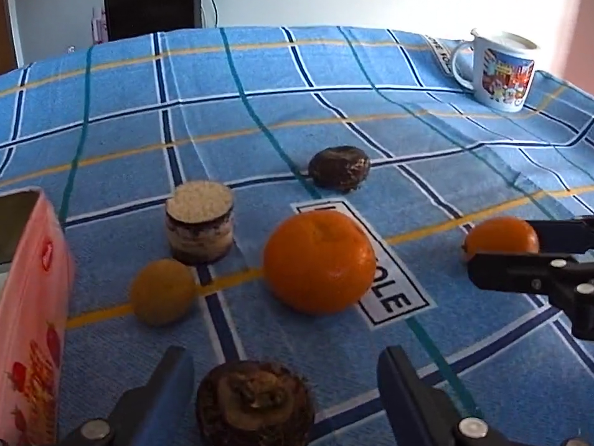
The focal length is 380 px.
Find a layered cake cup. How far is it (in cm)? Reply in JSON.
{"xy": [200, 230], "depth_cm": 17.1}
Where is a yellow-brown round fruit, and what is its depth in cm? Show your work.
Pixel: (163, 293)
Edge pixels: (149, 263), (176, 322)
Size in pixels = sqrt((176 - 149)**2 + (322 - 263)**2) = 65 px
True size ~ 2.7 cm
Depth = focal length * true size / size in pixels = 380 * 2.7 / 65 = 15.8 cm
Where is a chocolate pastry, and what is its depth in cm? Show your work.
Pixel: (339, 168)
Edge pixels: (310, 160), (367, 175)
Size in pixels = sqrt((367 - 310)**2 + (175 - 160)**2) = 59 px
True size ~ 3.7 cm
Depth = focal length * true size / size in pixels = 380 * 3.7 / 59 = 23.8 cm
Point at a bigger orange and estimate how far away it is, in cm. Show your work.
Pixel: (320, 263)
Edge pixels: (265, 280), (372, 244)
Size in pixels = sqrt((372 - 265)**2 + (280 - 244)**2) = 113 px
True size ~ 4.6 cm
Depth = focal length * true size / size in pixels = 380 * 4.6 / 113 = 15.5 cm
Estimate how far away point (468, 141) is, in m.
0.31
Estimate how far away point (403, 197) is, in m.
0.24
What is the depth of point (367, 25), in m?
1.14
